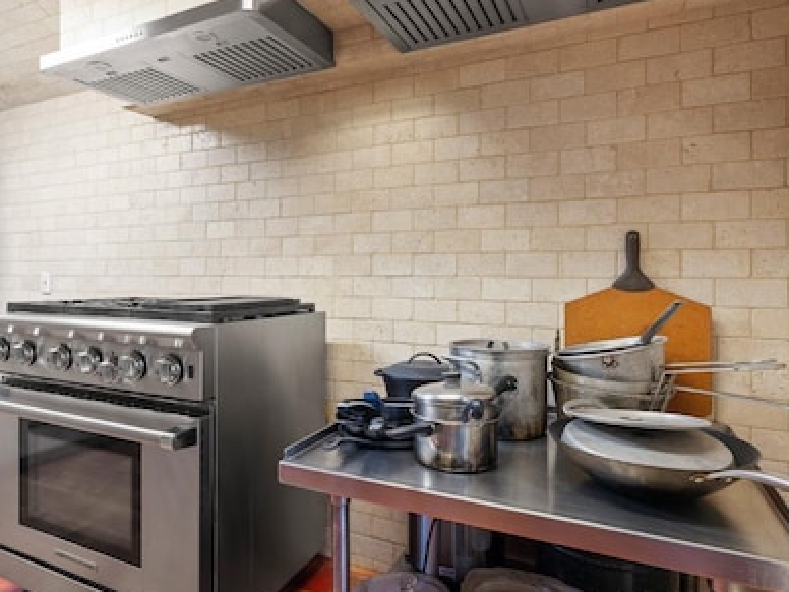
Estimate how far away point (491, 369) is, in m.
1.485
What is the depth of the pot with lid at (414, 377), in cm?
167.4
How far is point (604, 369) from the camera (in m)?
1.440
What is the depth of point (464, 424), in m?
1.251
